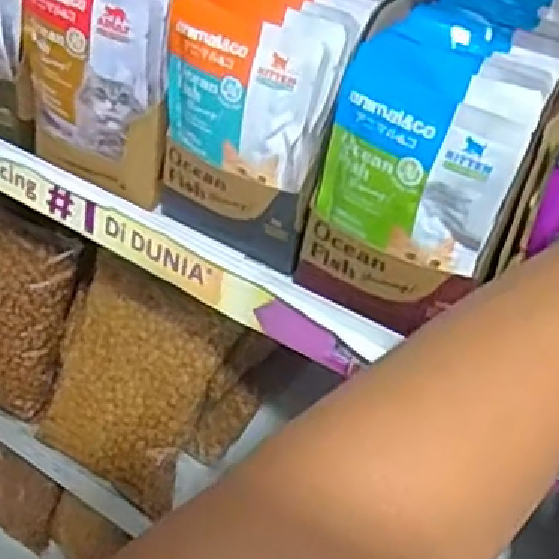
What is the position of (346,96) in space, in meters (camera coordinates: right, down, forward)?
(0.032, -0.090, 0.430)

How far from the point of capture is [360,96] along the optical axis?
1.395 feet

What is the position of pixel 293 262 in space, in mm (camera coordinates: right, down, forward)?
(8, -10, 512)

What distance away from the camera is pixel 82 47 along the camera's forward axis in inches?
19.36

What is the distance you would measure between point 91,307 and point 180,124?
10.48 inches

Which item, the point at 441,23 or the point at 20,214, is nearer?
the point at 441,23

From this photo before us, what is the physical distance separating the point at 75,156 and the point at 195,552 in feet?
1.311

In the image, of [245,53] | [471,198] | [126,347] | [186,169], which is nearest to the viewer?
[471,198]

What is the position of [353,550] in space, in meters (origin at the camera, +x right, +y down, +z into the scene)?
(0.018, 0.068, 0.216)

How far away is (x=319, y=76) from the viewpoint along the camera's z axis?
1.497 ft

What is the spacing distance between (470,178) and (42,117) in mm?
287

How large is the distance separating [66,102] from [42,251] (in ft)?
0.735

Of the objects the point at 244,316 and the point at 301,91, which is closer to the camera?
the point at 301,91

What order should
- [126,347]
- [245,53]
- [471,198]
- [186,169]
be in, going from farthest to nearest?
[126,347] → [186,169] → [245,53] → [471,198]

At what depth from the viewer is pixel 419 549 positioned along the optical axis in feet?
0.735

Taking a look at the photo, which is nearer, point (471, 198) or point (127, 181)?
point (471, 198)

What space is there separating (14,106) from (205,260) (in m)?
0.172

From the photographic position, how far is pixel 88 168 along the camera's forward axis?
0.559 m

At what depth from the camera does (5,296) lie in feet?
2.391

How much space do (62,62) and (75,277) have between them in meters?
0.282

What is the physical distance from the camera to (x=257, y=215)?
0.503 meters

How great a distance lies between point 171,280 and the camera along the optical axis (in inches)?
21.31

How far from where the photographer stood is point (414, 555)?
22.3 cm
